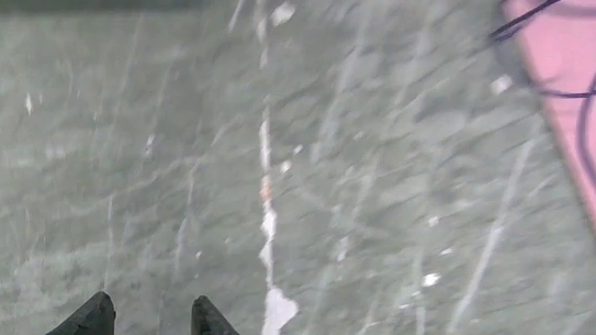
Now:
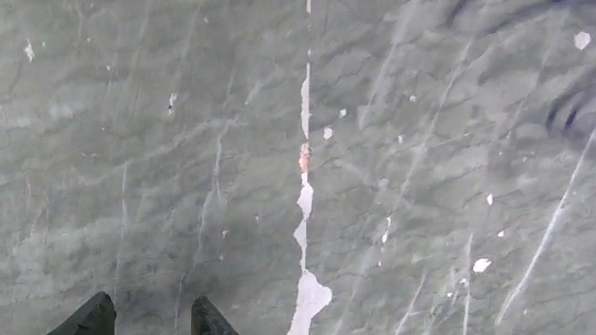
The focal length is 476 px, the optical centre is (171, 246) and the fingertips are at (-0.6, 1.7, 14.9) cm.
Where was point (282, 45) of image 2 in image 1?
[242, 95]
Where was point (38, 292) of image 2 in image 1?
[36, 308]
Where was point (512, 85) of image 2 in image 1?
[444, 123]
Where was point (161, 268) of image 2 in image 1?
[144, 286]
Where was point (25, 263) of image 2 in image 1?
[25, 282]
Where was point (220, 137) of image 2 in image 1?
[192, 172]
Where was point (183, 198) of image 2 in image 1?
[162, 224]
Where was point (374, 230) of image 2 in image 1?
[332, 249]
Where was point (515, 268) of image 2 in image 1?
[462, 282]
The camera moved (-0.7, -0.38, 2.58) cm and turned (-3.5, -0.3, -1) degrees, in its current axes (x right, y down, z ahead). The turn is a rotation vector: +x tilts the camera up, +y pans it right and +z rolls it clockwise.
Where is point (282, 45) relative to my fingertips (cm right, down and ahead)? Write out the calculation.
Match in image 1: (242, 95)
Lens distortion: small
Corrected for the turn = (242, 95) rotated by (3.5, 0.3, 1) degrees = (249, 64)
Shift in x = 249 - 282 = -33 px
Pixels from centre = 249 - 171 = 78 px
Depth = (focal length * move right - pixels from centre * move ahead) / shift = (476 * (-0.7) - 78 * 2.58) / (-33) = (-333.2 - 201.24) / (-33) = -534.44 / (-33) = 16.2 cm
Right of the camera = (x - centre x) * depth / focal length = (282 - 171) * 16.2 / 476 = 3.8 cm
Down from the camera = (y - centre y) * depth / focal length = (45 - 246) * 16.2 / 476 = -6.8 cm
From the fingertips = (right, down, depth) - fingertips = (3.8, -6.8, 16.2) - (-0.6, 1.7, 14.9) = (4.4, -8.5, 1.3) cm
Would the fingertips close on that exact spot? no
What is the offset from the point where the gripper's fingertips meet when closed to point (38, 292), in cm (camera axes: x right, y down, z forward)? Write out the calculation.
Match in image 1: (36, 308)
Lens distortion: small
Corrected for the turn = (36, 308) rotated by (3.5, 0.3, 1) degrees = (39, 276)
Shift in y = 276 - 292 = -16 px
Pixels from centre = 276 - 246 = 30 px
Depth = (focal length * move down - pixels from centre * move ahead) / shift = (476 * (-0.38) - 30 * 2.58) / (-16) = (-180.88 - 77.4) / (-16) = -258.28 / (-16) = 16.1 cm
Right of the camera = (x - centre x) * depth / focal length = (38 - 171) * 16.1 / 476 = -4.5 cm
Down from the camera = (y - centre y) * depth / focal length = (292 - 246) * 16.1 / 476 = 1.6 cm
From the fingertips = (right, down, depth) - fingertips = (-4.5, 1.6, 16.1) - (-0.6, 1.7, 14.9) = (-3.9, -0.1, 1.2) cm
Would the fingertips close on that exact spot? maybe
